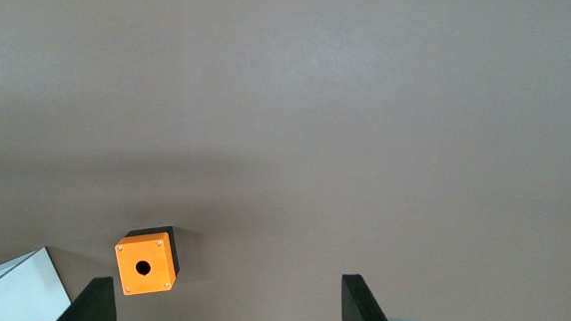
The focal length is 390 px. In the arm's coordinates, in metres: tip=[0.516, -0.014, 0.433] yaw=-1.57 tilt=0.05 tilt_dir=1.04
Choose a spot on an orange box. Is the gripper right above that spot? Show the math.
Orange box: at (146, 253)
Going straight down, the gripper lands at: (256, 153)
Offset right in the picture ≈ -0.159 m
Offset up in the picture ≈ -0.137 m
Picture right, in the arm's axes = (cos(yaw), sin(yaw)) = (cos(-1.57), sin(-1.57)) = (0.001, -1.000)
Picture up, in the arm's axes = (-sin(yaw), cos(yaw)) = (1.000, 0.001)
Move = offset right × picture right + offset up × picture up = -0.159 × (0.001, -1.000) + (-0.137) × (1.000, 0.001) = (-0.137, 0.159) m
Target = tip + move = (0.516, -0.014) + (-0.137, 0.159) = (0.379, 0.145) m
Distance to move = √((-0.137)² + 0.159²) = 0.210 m
Lined up (within 0.02 m)? 0.210 ≥ 0.02, so no
